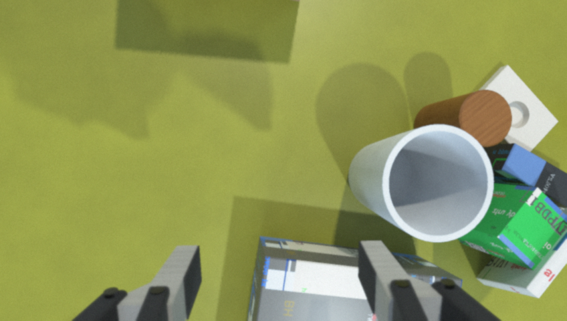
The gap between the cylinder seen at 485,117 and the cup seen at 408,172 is 1.0 centimetres.
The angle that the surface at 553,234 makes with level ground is 0°.
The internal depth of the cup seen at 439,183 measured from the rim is 8.3 centimetres.
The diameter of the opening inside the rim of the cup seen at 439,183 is 5.9 centimetres.
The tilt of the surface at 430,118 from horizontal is 90°.
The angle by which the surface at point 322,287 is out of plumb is 90°.
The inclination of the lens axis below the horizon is 83°.
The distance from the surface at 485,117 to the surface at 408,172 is 7.4 centimetres.
